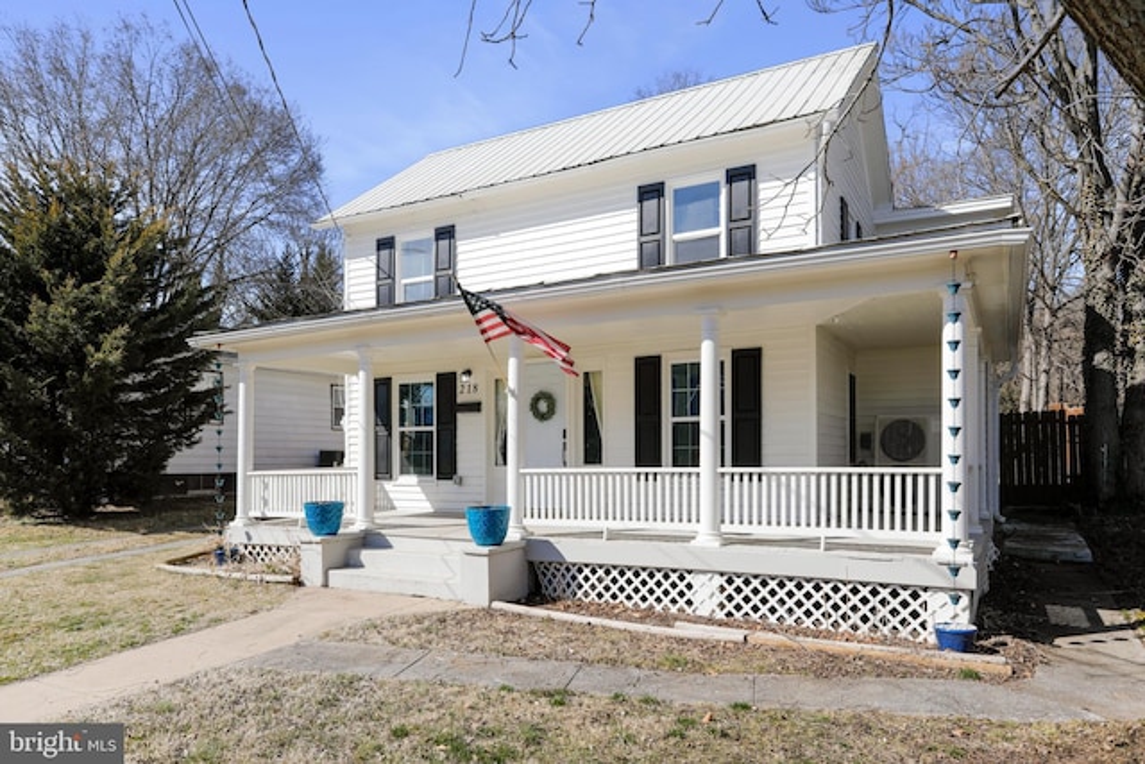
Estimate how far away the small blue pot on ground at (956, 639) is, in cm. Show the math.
Endpoints: (934, 635), (977, 635)
True size ≈ 34.1 cm
Size in the image = 977 − 934 = 43 px
Focal length ≈ 770 px
Distance = focal length × true size ÷ size in the image = 770 × 34.1 ÷ 43 = 610.6 cm
